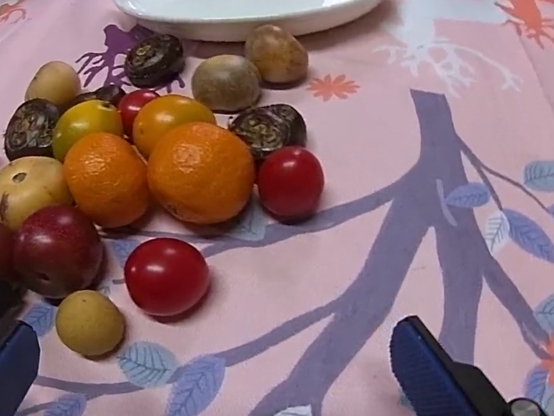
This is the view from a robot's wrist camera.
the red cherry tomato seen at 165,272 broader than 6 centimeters No
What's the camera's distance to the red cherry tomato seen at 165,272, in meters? About 0.153 meters
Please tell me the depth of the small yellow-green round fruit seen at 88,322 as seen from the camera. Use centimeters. About 14.7 centimeters
